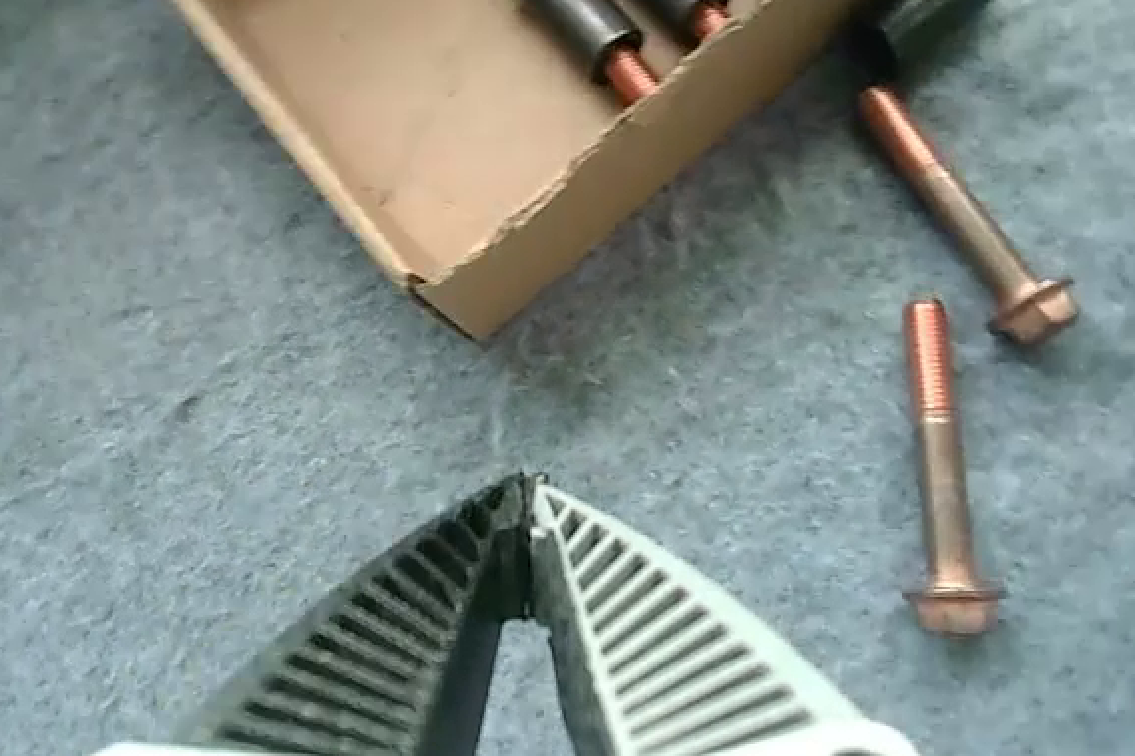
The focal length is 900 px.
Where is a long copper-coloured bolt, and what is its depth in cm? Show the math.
Pixel: (936, 460)
Edge pixels: (949, 328), (954, 633)
Size in the image = sqrt((954 - 949)**2 + (633 - 328)**2) = 305 px
True size ~ 6.9 cm
Depth = focal length * true size / size in the image = 900 * 6.9 / 305 = 20.4 cm
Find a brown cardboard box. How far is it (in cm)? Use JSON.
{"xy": [604, 182], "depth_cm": 20.1}
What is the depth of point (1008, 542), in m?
0.20
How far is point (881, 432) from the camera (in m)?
0.21
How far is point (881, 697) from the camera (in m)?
0.20
